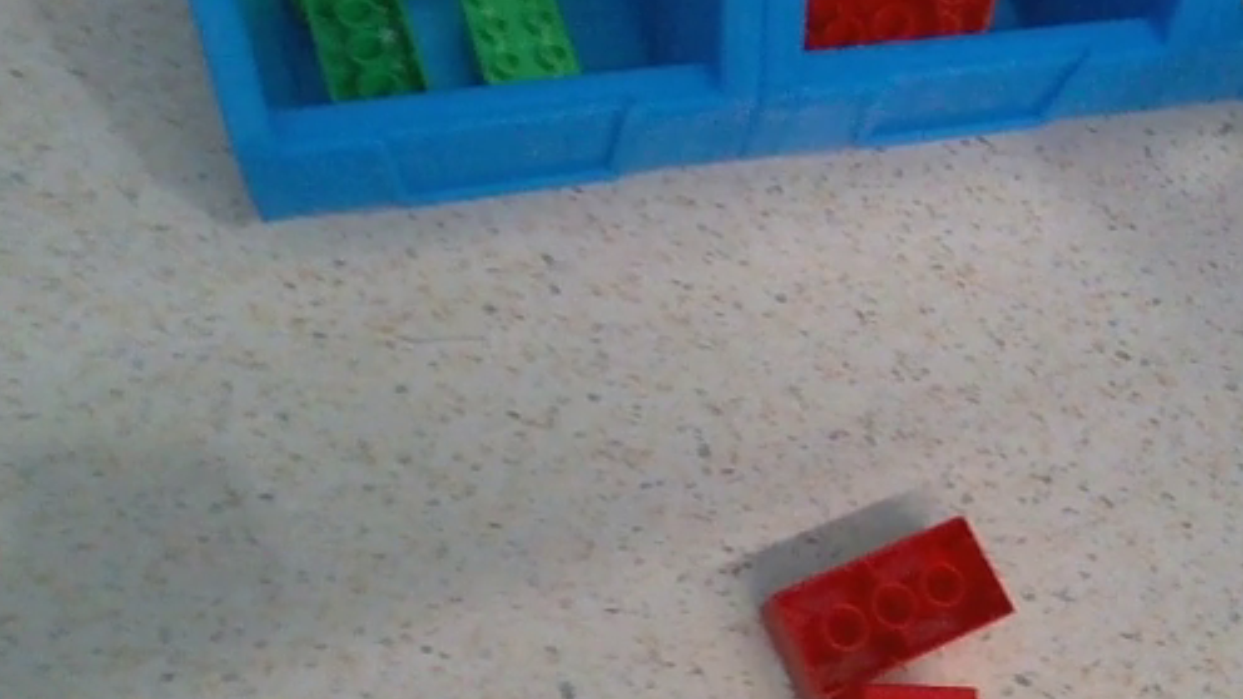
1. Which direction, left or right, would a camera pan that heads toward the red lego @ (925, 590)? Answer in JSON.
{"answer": "right"}
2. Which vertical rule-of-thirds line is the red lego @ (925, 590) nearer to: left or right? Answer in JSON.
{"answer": "right"}
